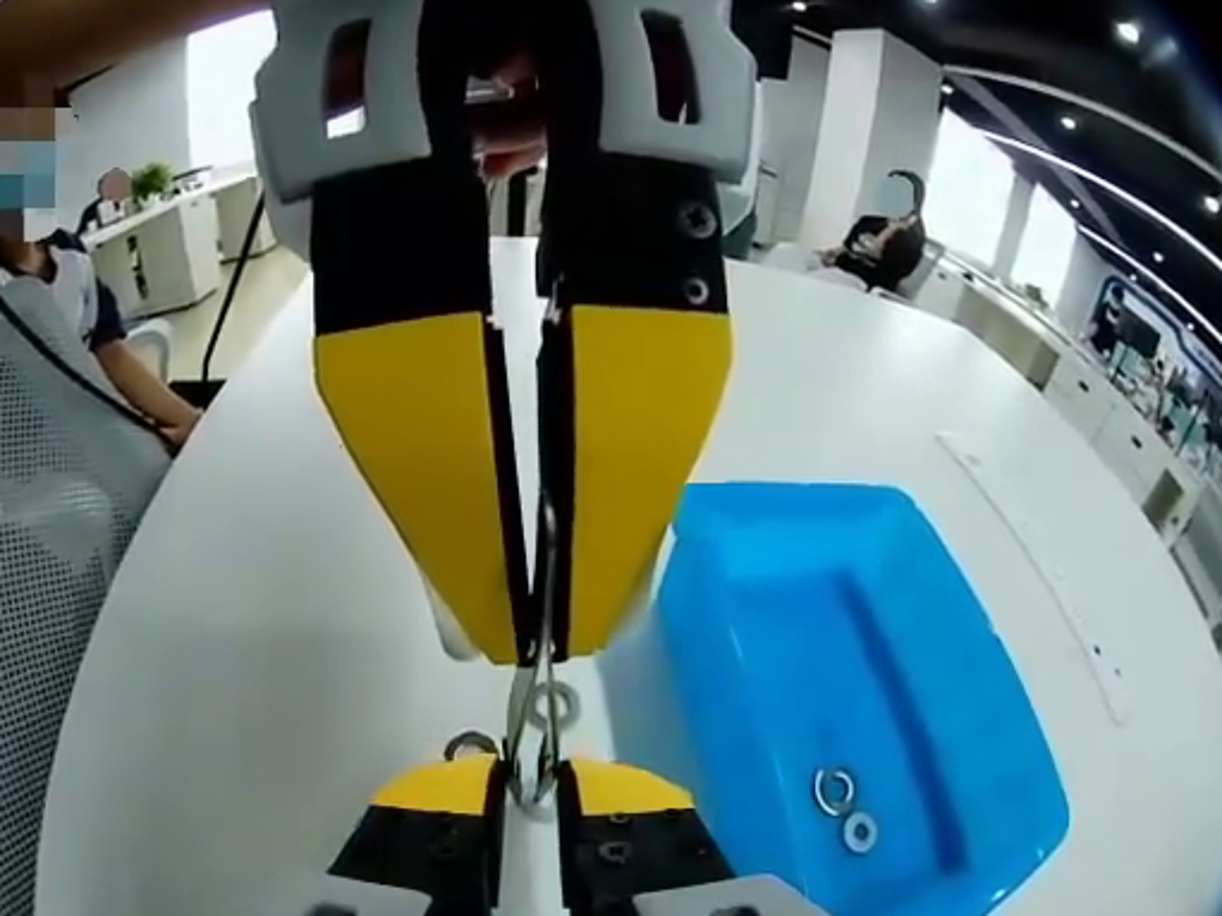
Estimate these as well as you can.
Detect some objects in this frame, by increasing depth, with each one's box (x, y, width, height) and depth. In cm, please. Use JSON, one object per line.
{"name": "white cabinet", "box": [86, 196, 136, 122], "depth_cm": 212.1}
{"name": "white cabinet", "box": [208, 177, 67, 86], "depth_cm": 264.5}

